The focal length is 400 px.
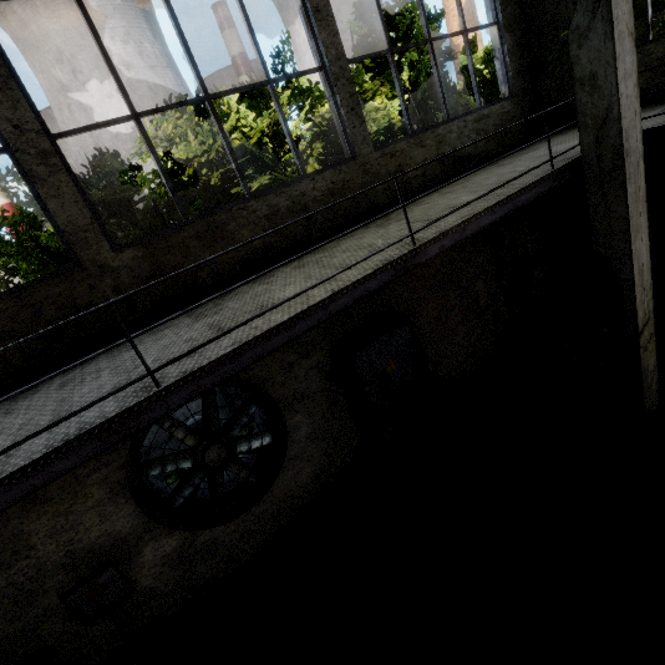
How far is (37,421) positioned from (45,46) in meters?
79.6

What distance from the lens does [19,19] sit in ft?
187

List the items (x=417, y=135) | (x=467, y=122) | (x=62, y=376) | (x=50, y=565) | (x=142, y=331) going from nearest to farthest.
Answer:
(x=142, y=331) → (x=62, y=376) → (x=50, y=565) → (x=417, y=135) → (x=467, y=122)

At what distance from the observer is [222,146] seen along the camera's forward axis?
11.3 m

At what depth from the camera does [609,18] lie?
4074mm

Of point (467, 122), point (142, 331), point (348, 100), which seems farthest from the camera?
point (467, 122)

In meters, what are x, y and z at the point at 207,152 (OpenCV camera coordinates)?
(-3.31, -4.78, 10.60)

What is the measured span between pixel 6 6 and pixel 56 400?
8308 cm

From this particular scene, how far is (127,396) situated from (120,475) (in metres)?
2.83

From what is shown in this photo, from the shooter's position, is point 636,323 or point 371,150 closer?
point 636,323

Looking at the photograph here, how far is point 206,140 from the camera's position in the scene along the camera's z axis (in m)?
10.6

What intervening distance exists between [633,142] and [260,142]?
830 cm

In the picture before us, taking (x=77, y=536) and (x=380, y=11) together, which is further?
(x=380, y=11)

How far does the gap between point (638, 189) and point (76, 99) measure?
3034 inches

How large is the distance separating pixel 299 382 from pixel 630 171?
5120 millimetres

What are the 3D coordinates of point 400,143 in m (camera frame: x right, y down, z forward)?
(1.13, -3.12, 6.54)

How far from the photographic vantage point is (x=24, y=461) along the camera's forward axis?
2.49 metres

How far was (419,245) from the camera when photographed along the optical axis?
3.80 metres

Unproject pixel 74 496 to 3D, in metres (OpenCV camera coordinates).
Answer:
(-3.09, 1.96, 4.85)

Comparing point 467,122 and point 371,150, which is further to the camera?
point 467,122

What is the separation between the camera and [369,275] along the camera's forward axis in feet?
11.7

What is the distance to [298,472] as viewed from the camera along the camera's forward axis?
21.2 feet

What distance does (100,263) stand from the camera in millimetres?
4633
